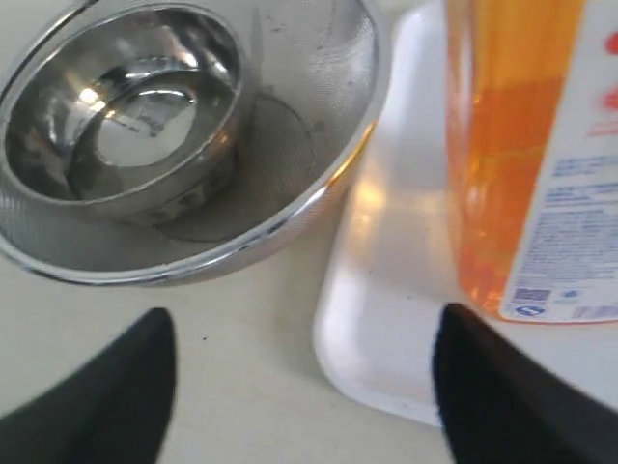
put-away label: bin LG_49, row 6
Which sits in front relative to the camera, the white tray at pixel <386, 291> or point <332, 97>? the white tray at pixel <386, 291>
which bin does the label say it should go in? it should go in bin LG_49.
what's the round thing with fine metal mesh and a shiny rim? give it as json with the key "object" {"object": "strainer"}
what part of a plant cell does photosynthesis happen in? the chloroplasts
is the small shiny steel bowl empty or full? it looks empty
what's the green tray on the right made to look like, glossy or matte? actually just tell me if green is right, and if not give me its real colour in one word white
